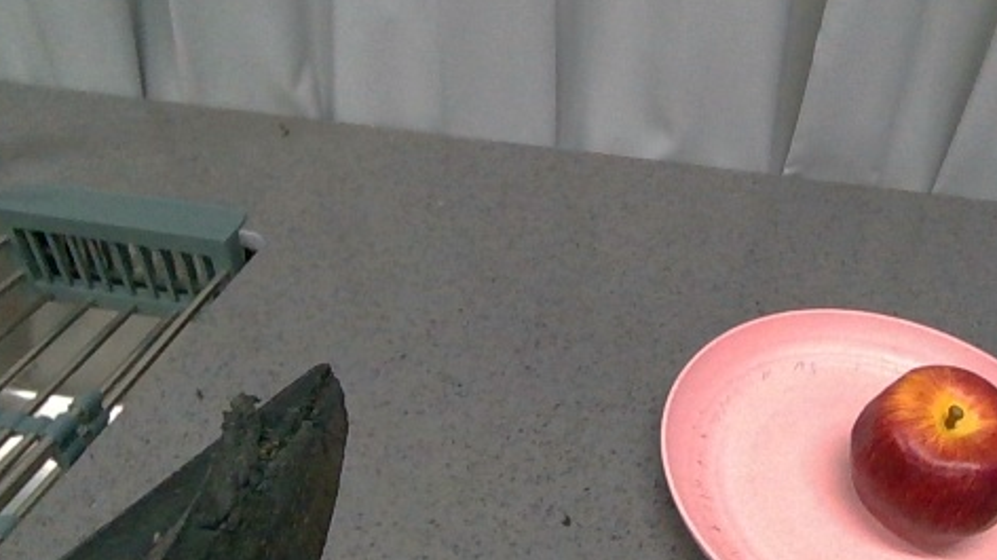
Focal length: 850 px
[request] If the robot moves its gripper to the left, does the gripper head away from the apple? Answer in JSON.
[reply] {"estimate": true}
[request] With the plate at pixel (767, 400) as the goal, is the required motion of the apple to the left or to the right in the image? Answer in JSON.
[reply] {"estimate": "left"}
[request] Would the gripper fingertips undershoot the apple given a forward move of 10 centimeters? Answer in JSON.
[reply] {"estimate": true}
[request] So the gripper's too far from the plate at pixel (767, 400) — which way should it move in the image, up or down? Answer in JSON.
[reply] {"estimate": "down"}
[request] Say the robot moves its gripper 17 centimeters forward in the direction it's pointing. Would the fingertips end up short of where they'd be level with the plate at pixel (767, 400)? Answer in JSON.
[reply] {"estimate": true}
